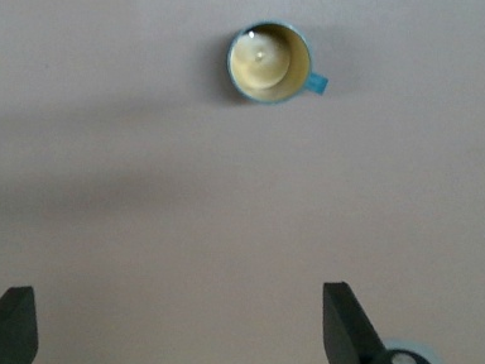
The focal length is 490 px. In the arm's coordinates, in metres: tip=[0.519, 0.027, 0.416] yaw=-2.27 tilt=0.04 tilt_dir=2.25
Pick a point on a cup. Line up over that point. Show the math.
Cup: at (270, 61)
Where the gripper would land: (204, 109)
Gap right in the image ~ 0.078 m
Gap up in the image ~ 0.055 m
Image right, in the arm's axes = (cos(yaw), sin(yaw)) = (cos(-2.27), sin(-2.27)) = (-0.644, -0.765)
Image up, in the arm's axes = (-sin(yaw), cos(yaw)) = (0.765, -0.644)
Move = gap right * image right + gap up * image up = 0.078 * (-0.644, -0.765) + 0.055 * (0.765, -0.644) = (-0.008, -0.095) m
Goal = tip + move = (0.519, 0.027) + (-0.008, -0.095) = (0.511, -0.068) m
Length of the move = sqrt((-0.008)**2 + (-0.095)**2) = 0.095 m
Lined up before the move (within 0.02 m)? 0.095 >= 0.02, so no
